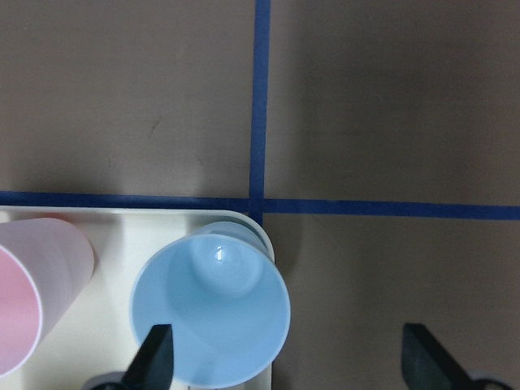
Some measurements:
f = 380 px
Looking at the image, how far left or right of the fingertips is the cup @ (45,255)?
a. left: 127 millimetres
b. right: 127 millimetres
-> a
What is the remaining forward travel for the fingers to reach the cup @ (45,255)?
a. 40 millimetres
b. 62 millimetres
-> a
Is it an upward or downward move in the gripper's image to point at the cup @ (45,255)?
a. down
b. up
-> b
